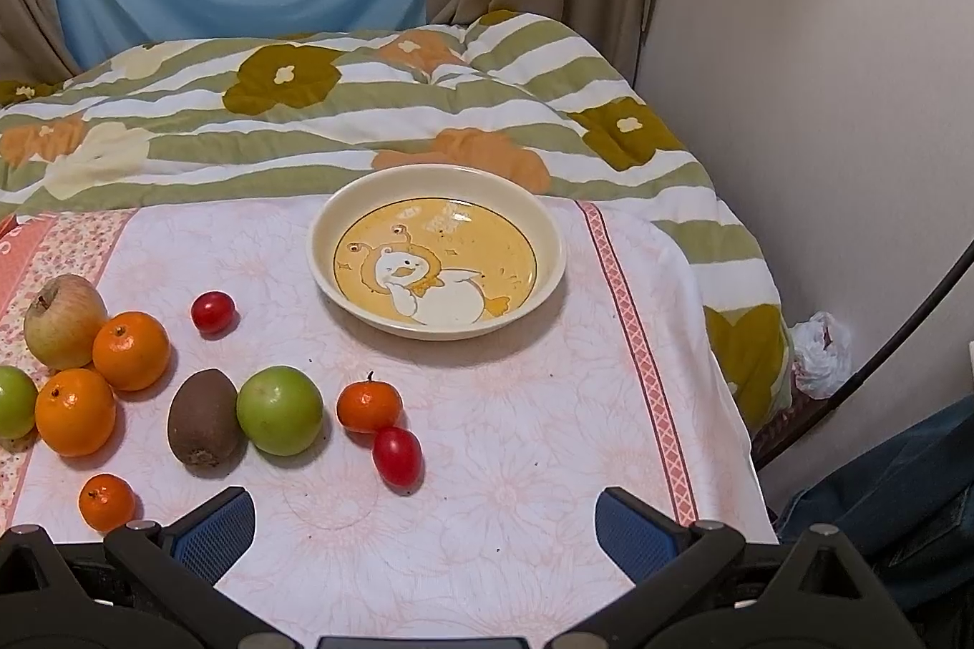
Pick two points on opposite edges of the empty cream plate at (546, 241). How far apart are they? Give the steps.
Actual size ≈ 19.8 cm
Opposite edges: (311, 253), (563, 253)
Size in pixels = 563 - 311 = 252 px
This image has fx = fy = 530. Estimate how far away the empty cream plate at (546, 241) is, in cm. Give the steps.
Distance = focal length · actual size / size in pixels = 530 · 19.8 / 252 = 41.6 cm
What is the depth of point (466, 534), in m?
0.304
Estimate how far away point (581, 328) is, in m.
0.399
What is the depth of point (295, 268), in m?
0.431
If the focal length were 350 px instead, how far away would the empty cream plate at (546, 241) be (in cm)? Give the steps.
Distance = focal length · actual size / size in pixels = 350 · 19.8 / 252 = 27.5 cm
